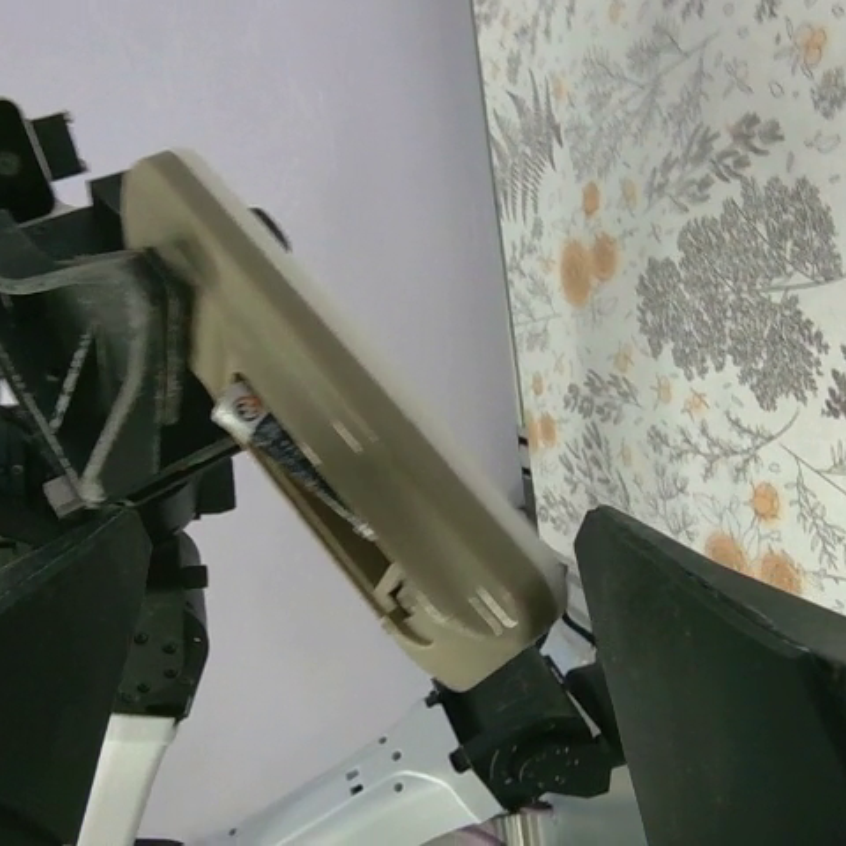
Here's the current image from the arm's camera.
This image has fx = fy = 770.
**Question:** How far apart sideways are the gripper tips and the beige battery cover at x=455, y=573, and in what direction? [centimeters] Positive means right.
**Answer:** 1.7

